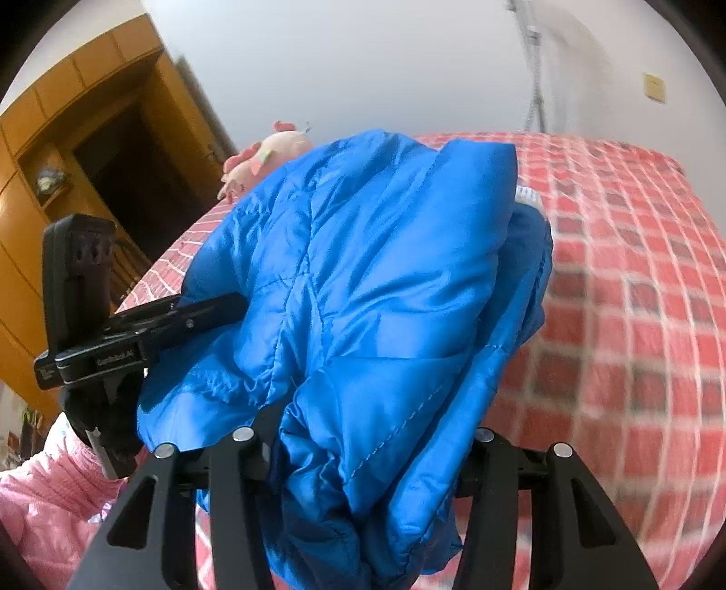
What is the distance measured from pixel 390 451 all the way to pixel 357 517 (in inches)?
0.97

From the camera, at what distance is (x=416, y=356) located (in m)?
0.075

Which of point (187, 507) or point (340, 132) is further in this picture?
point (340, 132)

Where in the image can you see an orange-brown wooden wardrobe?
(68, 114)

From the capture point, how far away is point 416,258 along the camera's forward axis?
85 millimetres

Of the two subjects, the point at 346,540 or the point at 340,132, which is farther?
the point at 340,132

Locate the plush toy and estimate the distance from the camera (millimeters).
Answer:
[268,154], 669 millimeters

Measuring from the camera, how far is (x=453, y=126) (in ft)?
2.890

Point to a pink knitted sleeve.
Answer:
(50, 490)

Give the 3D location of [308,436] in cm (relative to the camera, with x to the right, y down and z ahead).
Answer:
(-1.7, 3.9, 7.8)

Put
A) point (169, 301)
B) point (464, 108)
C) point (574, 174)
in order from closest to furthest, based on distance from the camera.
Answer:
point (169, 301) < point (574, 174) < point (464, 108)

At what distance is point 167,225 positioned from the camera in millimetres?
2148

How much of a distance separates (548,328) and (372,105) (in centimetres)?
118.0

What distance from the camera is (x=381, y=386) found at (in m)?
0.074

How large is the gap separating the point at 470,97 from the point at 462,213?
1.059 meters

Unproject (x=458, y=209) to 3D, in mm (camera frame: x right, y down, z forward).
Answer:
(31, -32, 83)

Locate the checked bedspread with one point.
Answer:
[635,295]

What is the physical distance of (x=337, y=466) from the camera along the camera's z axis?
0.070m

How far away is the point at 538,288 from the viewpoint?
0.315 ft

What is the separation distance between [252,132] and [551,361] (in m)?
1.875

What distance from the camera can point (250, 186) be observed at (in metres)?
0.717
